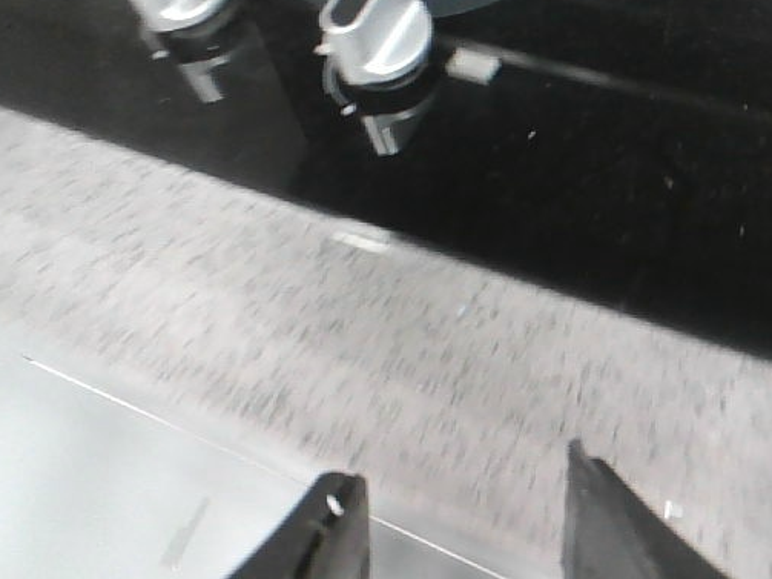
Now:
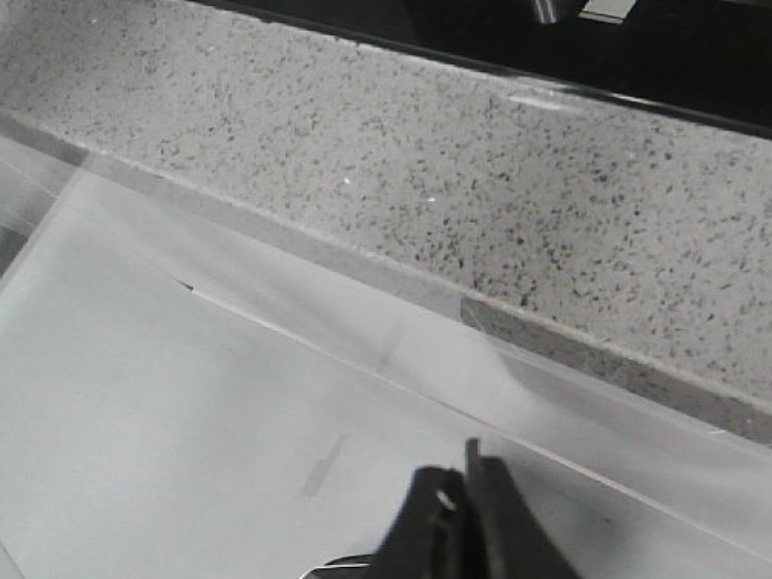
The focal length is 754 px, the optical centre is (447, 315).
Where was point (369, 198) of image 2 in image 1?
[194, 342]
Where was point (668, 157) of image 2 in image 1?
[495, 314]
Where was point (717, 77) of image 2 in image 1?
[539, 238]
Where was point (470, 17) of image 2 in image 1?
[304, 155]
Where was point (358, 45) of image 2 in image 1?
[185, 174]
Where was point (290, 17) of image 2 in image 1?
[113, 138]
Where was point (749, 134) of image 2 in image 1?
[568, 295]
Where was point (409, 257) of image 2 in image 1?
[234, 411]
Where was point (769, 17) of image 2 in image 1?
[586, 181]
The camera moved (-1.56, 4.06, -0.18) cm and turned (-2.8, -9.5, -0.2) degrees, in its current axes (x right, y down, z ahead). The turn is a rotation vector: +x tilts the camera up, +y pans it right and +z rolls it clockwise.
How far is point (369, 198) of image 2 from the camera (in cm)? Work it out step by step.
Match in image 1: (194, 342)
Lens distortion: small
Without the rotation = (194, 342) rotated by (2.8, 9.5, 0.2) degrees = (327, 304)
Shift in y = 304 − 198 = 106 px
Pixels from centre = 304 − 315 = -11 px
Depth = (focal length × move down − pixels from centre × move ahead) ÷ shift = (754 × 4.06 − (-11) × (-0.18)) ÷ 106 = (3061.24 − 1.98) ÷ 106 = 3059.26 ÷ 106 = 28.9 cm
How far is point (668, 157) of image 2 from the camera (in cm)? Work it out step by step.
Match in image 1: (495, 314)
Lens distortion: small
Without the rotation = (495, 314) rotated by (2.8, 9.5, 0.2) degrees = (623, 277)
Shift in y = 277 − 157 = 120 px
Pixels from centre = 277 − 315 = -38 px
Depth = (focal length × move down − pixels from centre × move ahead) ÷ shift = (754 × 4.06 − (-38) × (-0.18)) ÷ 120 = (3061.24 − 6.84) ÷ 120 = 3054.4 ÷ 120 = 25.5 cm
